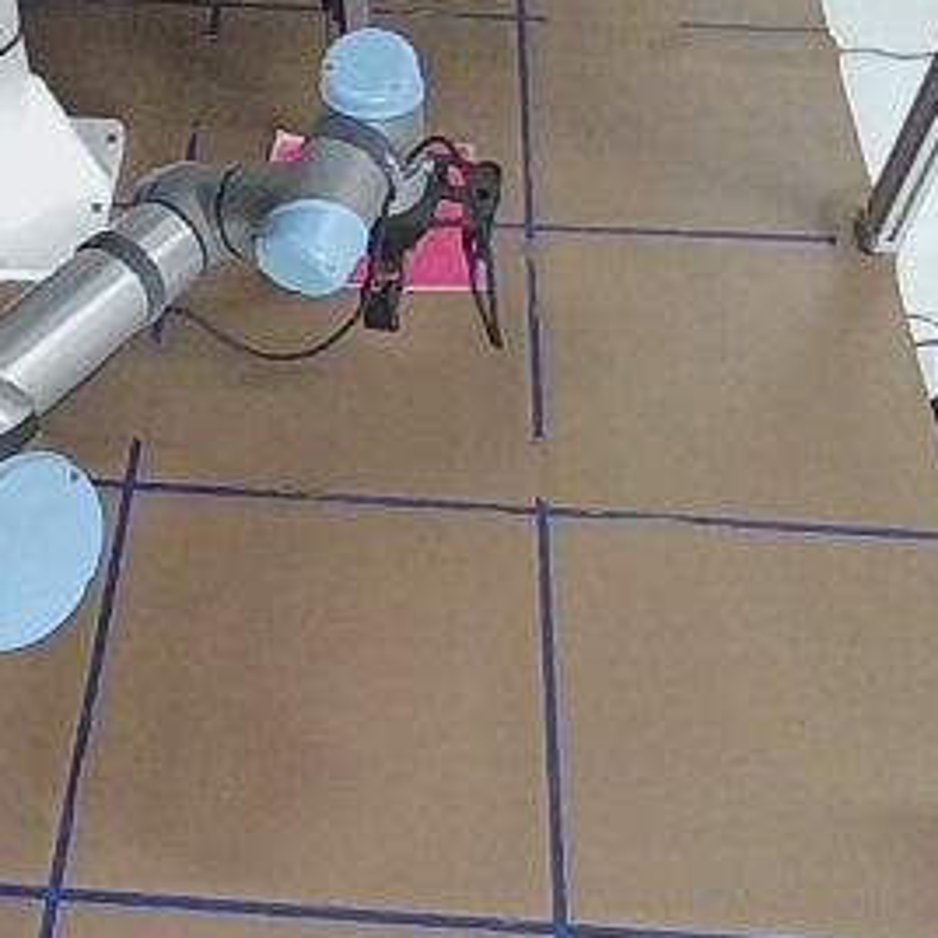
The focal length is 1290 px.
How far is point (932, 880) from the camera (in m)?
1.030
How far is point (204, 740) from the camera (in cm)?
110.2
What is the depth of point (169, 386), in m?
1.333
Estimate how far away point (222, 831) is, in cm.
105.6
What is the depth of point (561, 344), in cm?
136.8
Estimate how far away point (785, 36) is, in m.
1.670
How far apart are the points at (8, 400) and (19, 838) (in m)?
0.464
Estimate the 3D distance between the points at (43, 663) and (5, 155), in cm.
56.6
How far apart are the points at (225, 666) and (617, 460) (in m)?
0.444
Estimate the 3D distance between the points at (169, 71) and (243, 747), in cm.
94.1
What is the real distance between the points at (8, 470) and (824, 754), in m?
0.750
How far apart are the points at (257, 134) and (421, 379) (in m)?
0.431
